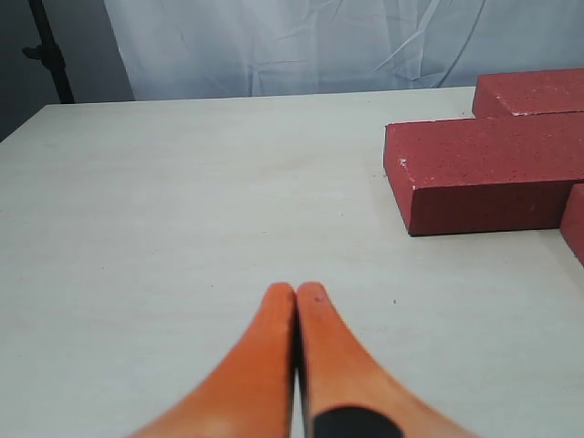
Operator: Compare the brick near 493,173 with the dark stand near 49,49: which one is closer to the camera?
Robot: the brick
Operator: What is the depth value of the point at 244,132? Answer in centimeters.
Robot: approximately 57.5 cm
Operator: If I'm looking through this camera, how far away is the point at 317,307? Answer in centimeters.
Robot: approximately 10.0 cm
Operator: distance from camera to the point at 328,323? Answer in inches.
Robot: approximately 3.6 in
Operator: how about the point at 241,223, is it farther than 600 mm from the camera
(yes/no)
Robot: no
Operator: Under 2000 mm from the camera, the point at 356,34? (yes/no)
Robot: yes
